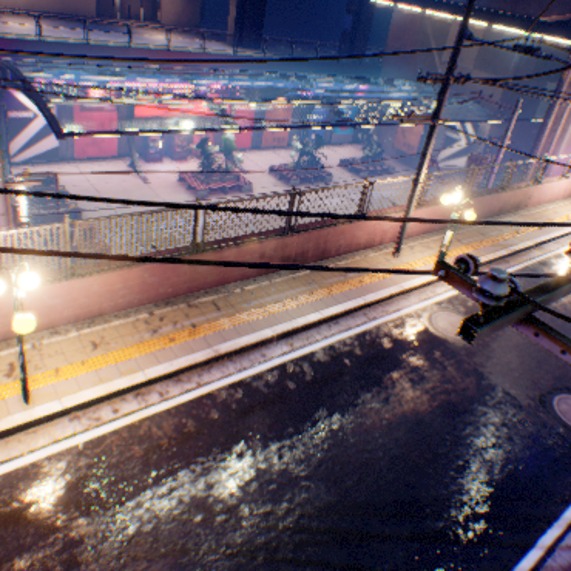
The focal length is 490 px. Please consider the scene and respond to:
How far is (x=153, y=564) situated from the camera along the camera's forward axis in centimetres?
683

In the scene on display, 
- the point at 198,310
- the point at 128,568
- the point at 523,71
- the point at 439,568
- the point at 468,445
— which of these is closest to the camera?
the point at 128,568

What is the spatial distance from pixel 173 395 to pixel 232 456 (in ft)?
5.25

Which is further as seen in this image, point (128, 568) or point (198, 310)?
point (198, 310)

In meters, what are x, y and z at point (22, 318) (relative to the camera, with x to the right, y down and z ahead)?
(-3.54, 0.40, 6.98)

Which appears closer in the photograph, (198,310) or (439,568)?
(439,568)

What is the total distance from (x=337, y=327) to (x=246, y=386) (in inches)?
112

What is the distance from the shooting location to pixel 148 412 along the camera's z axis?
345 inches

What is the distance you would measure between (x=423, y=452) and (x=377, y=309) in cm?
414

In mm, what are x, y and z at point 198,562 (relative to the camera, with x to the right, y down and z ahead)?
(-1103, 3533, 6914)

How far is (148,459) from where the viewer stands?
804cm

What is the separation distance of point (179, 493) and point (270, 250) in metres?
5.97

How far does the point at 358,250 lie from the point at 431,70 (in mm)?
30476

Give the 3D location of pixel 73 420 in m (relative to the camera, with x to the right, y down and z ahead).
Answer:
(-3.37, 2.10, 8.40)

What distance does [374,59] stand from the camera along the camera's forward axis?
5337 cm

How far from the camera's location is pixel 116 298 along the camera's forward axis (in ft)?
33.4

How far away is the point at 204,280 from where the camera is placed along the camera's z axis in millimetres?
11301

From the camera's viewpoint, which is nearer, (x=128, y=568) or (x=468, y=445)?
(x=128, y=568)

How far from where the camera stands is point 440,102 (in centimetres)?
1182

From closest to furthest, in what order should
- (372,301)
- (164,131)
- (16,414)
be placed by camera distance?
(16,414) < (372,301) < (164,131)

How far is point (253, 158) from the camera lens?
37274 millimetres

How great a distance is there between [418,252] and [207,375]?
26.5ft

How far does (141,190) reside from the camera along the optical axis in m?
29.4
